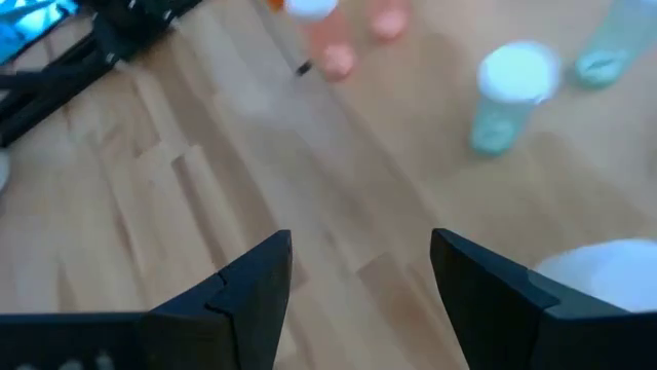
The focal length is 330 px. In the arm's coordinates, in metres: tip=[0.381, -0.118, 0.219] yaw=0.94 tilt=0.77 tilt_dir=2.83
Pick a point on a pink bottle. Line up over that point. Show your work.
Pink bottle: at (318, 15)
Where the gripper would land: (415, 287)
Gap right in the picture ≈ -0.024 m
Gap up in the picture ≈ 0.119 m
Picture right, in the arm's axes = (cos(yaw), sin(yaw)) = (cos(0.94), sin(0.94)) = (0.590, 0.808)
Picture up, in the arm's axes = (-sin(yaw), cos(yaw)) = (-0.808, 0.590)
Move = gap right · picture right + gap up · picture up = -0.024 · (0.590, 0.808) + 0.119 · (-0.808, 0.590) = (-0.110, 0.051) m
Goal = tip + move = (0.381, -0.118) + (-0.110, 0.051) = (0.271, -0.067) m
Distance to move = √((-0.110)² + 0.051²) = 0.121 m
Lined up already (within 0.02 m)? 0.121 ≥ 0.02, so no
